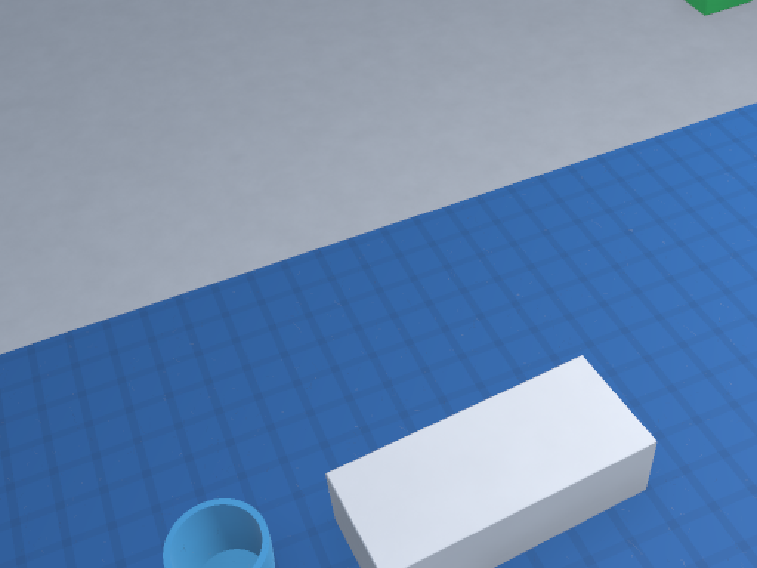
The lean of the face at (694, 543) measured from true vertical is 90 degrees.
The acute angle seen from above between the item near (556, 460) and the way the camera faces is 68 degrees.
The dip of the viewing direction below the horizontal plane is 46 degrees.
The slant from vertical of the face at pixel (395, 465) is 90 degrees.
